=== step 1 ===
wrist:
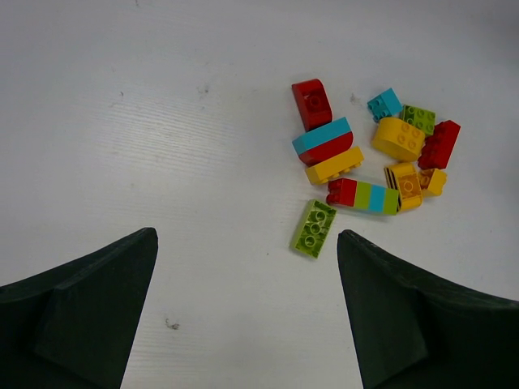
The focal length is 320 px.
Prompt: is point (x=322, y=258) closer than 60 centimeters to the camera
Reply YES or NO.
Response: YES

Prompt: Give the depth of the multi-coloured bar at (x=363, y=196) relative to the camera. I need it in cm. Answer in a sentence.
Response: From the viewpoint of this photo, the multi-coloured bar at (x=363, y=196) is 37.2 centimeters away.

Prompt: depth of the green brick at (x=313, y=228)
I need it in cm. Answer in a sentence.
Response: Relative to the camera, the green brick at (x=313, y=228) sits at a depth of 37.9 centimeters.

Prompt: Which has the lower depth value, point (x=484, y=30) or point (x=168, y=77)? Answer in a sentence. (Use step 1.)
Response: Of point (x=484, y=30) and point (x=168, y=77), the shallower in depth is point (x=168, y=77).

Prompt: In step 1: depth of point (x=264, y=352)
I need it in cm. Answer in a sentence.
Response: Point (x=264, y=352) sits 36.6 centimeters from the camera.

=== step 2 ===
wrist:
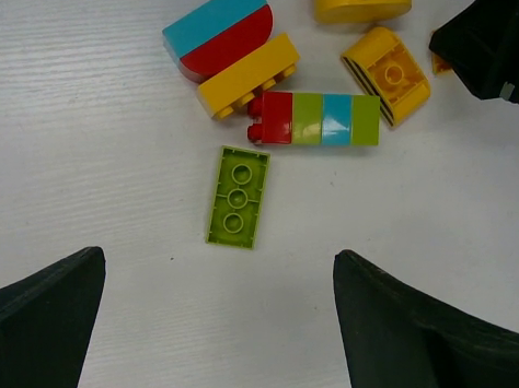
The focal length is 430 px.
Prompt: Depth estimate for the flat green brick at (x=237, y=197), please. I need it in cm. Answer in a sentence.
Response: From where the picture was taken, the flat green brick at (x=237, y=197) is about 27.9 centimeters away.

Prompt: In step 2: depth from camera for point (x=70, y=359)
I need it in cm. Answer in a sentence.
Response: The photo places point (x=70, y=359) at a depth of 11.5 centimeters.

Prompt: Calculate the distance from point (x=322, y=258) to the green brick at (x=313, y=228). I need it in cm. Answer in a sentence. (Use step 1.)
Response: The real-world distance between point (x=322, y=258) and the green brick at (x=313, y=228) is approximately 4.0 centimeters.

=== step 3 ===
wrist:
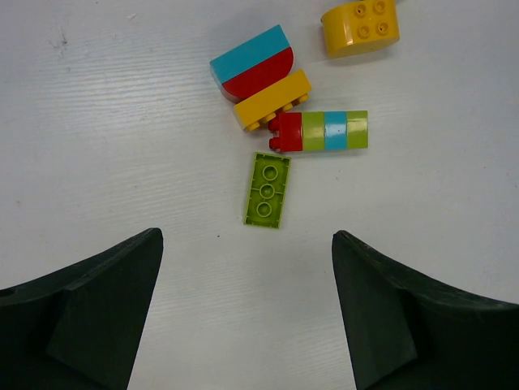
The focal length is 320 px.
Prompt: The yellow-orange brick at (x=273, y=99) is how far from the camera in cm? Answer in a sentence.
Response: From the viewpoint of this photo, the yellow-orange brick at (x=273, y=99) is 25.3 centimeters away.

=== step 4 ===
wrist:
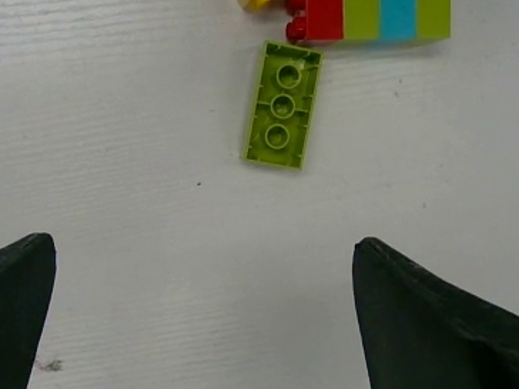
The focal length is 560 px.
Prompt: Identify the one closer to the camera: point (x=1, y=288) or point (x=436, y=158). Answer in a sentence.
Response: Comparing point (x=1, y=288) with point (x=436, y=158), the nearer to the camera is point (x=1, y=288).

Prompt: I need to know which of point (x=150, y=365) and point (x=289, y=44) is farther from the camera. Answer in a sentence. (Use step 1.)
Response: Between point (x=150, y=365) and point (x=289, y=44), the more distant from the lens is point (x=289, y=44).

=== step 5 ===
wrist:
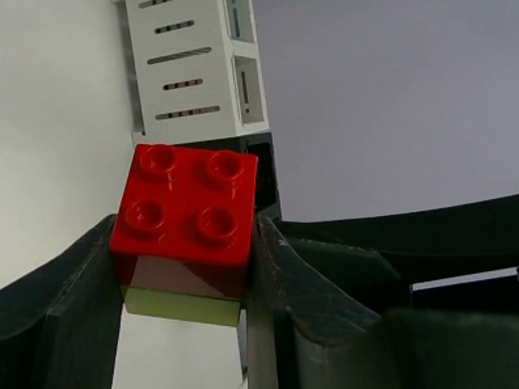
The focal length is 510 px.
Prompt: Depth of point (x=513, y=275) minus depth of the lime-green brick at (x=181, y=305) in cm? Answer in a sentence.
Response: Seen from the camera, point (x=513, y=275) lies further off than the lime-green brick at (x=181, y=305) by about 6.4 centimeters.

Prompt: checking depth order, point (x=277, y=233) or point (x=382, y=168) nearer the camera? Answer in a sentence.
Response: Depth-wise, of point (x=277, y=233) and point (x=382, y=168), the nearer is point (x=277, y=233).

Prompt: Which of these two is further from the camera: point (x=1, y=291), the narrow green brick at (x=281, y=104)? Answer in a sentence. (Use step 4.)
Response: Of point (x=1, y=291) and the narrow green brick at (x=281, y=104), the one with the larger depth is the narrow green brick at (x=281, y=104).

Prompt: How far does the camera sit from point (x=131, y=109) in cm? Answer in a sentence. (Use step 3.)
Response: The scene depth at point (x=131, y=109) is 26.9 centimeters.

